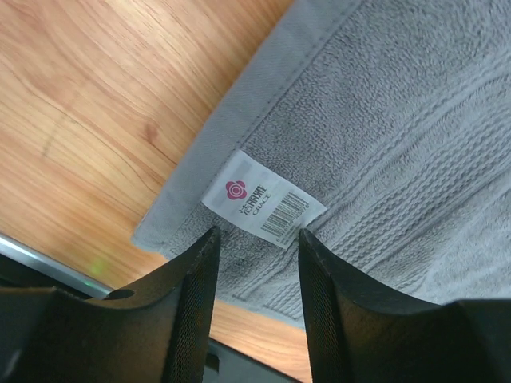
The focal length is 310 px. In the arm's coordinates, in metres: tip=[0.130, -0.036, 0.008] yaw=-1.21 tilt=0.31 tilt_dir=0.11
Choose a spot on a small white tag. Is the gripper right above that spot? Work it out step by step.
Small white tag: at (247, 195)
Where the gripper would land: (258, 236)
Offset right in the image ~ -0.005 m
Offset up in the image ~ 0.024 m
Image right, in the arm's axes = (cos(yaw), sin(yaw)) = (cos(-1.21), sin(-1.21)) = (0.353, -0.936)
Image up, in the arm's axes = (-sin(yaw), cos(yaw)) = (0.936, 0.353)
Move = offset right * image right + offset up * image up = -0.005 * (0.353, -0.936) + 0.024 * (0.936, 0.353) = (0.021, 0.013) m
Goal = tip + move = (0.130, -0.036) + (0.021, 0.013) = (0.151, -0.023) m
Length of the move = sqrt(0.021**2 + 0.013**2) = 0.025 m
Lined up (within 0.02 m)? 0.025 >= 0.02, so no
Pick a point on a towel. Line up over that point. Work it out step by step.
Towel: at (373, 103)
Where the gripper would land: (258, 236)
Offset right in the image ~ 0.044 m
Offset up in the image ~ 0.063 m
Image right, in the arm's axes = (cos(yaw), sin(yaw)) = (cos(-1.21), sin(-1.21)) = (0.353, -0.936)
Image up, in the arm's axes = (-sin(yaw), cos(yaw)) = (0.936, 0.353)
Move = offset right * image right + offset up * image up = 0.044 * (0.353, -0.936) + 0.063 * (0.936, 0.353) = (0.075, -0.019) m
Goal = tip + move = (0.130, -0.036) + (0.075, -0.019) = (0.205, -0.055) m
Length of the move = sqrt(0.075**2 + (-0.019)**2) = 0.077 m
Already lined up (within 0.02 m)? 0.077 >= 0.02, so no
